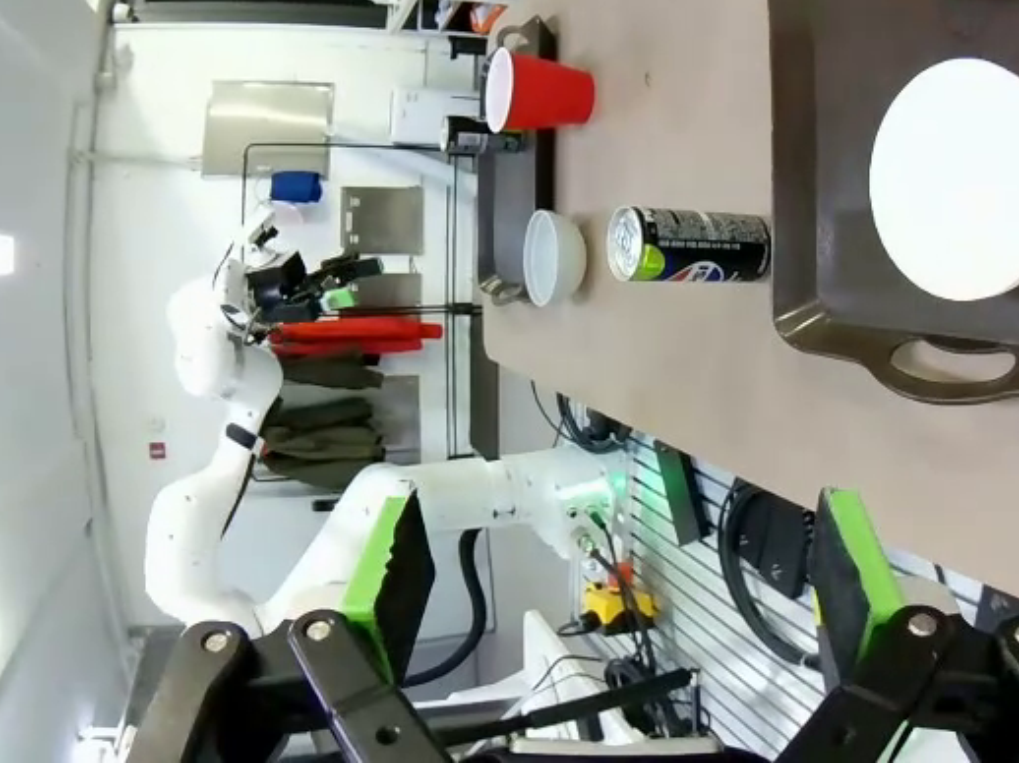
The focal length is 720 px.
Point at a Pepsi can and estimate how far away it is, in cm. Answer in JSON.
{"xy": [695, 244], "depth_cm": 49.4}
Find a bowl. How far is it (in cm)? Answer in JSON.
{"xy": [972, 177], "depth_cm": 27.9}
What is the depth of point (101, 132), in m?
3.21
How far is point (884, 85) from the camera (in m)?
0.41
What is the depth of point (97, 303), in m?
3.26
